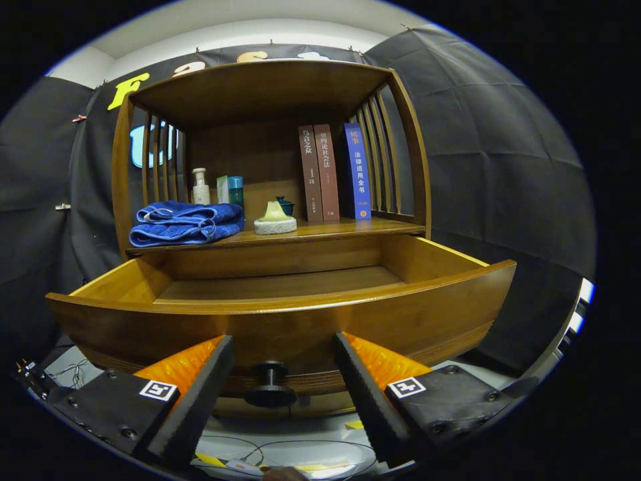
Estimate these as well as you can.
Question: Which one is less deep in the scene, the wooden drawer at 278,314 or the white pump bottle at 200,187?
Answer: The wooden drawer

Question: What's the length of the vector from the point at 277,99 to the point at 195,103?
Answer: Around 8.0 inches

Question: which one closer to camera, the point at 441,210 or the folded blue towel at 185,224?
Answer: The folded blue towel at 185,224

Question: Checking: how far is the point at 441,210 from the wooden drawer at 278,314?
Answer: Around 36.4 inches

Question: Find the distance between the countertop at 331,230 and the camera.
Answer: Around 14.1 inches

